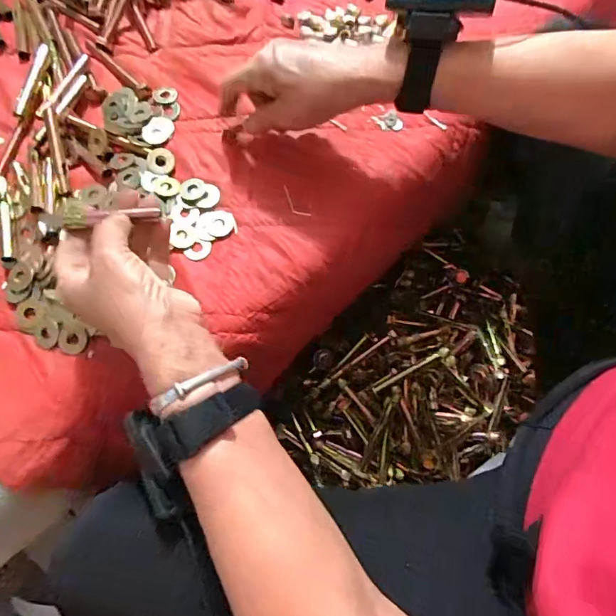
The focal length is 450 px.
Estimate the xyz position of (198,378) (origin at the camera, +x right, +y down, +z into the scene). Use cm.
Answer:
(-6.6, 4.3, 27.3)

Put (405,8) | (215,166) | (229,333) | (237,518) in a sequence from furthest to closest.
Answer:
(215,166) > (229,333) > (405,8) > (237,518)

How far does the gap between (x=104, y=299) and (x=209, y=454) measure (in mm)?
112

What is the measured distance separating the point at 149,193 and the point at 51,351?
16.1 cm

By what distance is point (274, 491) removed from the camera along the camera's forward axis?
0.257m

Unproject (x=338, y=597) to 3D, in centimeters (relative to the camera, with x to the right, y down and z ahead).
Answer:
(1.6, 15.0, 23.5)

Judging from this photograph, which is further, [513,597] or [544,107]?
[513,597]

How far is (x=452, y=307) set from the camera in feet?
2.085

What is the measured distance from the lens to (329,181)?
418 mm

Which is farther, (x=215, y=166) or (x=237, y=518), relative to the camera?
(x=215, y=166)

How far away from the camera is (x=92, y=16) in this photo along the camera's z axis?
489mm

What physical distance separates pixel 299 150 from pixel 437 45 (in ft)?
0.505

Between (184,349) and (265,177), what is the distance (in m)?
0.210

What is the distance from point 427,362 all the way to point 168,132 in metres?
0.373

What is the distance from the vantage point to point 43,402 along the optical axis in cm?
36.3

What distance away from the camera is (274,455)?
0.904 ft

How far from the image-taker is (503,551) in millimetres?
464

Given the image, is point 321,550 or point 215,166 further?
point 215,166

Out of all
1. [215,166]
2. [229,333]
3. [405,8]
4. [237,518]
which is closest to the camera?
[237,518]

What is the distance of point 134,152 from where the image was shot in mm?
432

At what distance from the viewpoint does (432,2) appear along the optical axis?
0.296 meters

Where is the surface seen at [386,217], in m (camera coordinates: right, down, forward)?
(0.074, -0.086, 0.428)

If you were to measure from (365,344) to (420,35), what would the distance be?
0.330 metres
